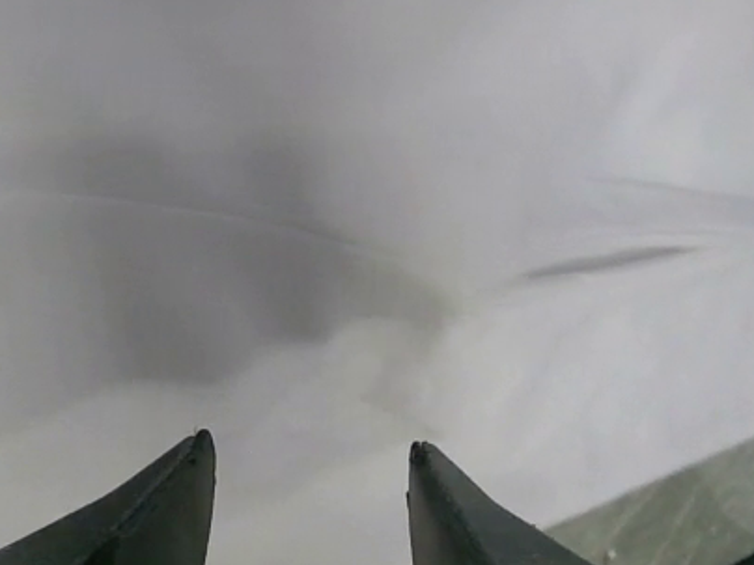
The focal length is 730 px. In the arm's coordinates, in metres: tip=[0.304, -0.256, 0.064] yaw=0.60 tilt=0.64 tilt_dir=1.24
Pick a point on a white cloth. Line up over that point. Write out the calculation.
White cloth: at (323, 191)
Spot straight below the gripper: (215, 352)
Gap right in the image ≈ 0.031 m
Gap up in the image ≈ 0.038 m
Image right, in the arm's axes = (cos(yaw), sin(yaw)) = (cos(0.60), sin(0.60)) = (0.825, 0.565)
Image up, in the arm's axes = (-sin(yaw), cos(yaw)) = (-0.565, 0.825)
Move = gap right × image right + gap up × image up = 0.031 × (0.825, 0.565) + 0.038 × (-0.565, 0.825) = (0.004, 0.049) m
Target = tip + move = (0.304, -0.256) + (0.004, 0.049) = (0.308, -0.207) m
Distance to move = √(0.004² + 0.049²) = 0.049 m
Lined up to begin with (within 0.02 m)? 0.049 ≥ 0.02, so no
